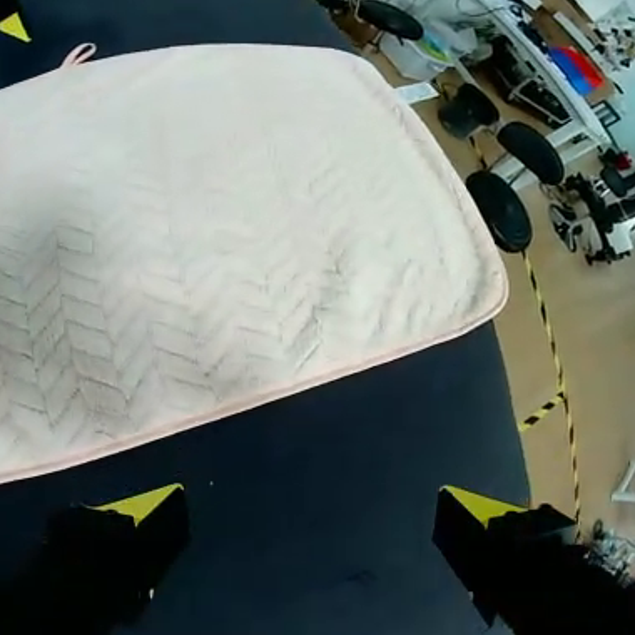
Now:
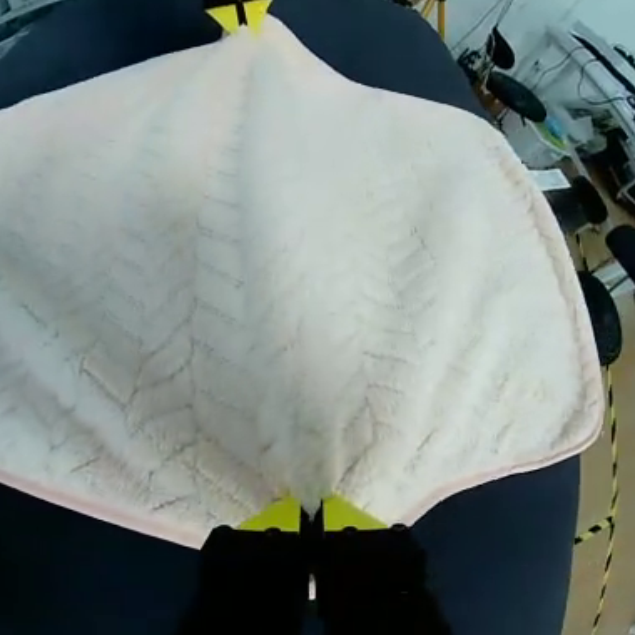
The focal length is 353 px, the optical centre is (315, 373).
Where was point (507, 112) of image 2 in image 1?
[382, 35]
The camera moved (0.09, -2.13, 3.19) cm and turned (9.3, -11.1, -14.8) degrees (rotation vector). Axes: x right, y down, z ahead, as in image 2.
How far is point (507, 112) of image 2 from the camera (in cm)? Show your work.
Match in image 1: (382, 35)
Lens distortion: too large to triangulate
Depth ≈ 132.7 cm
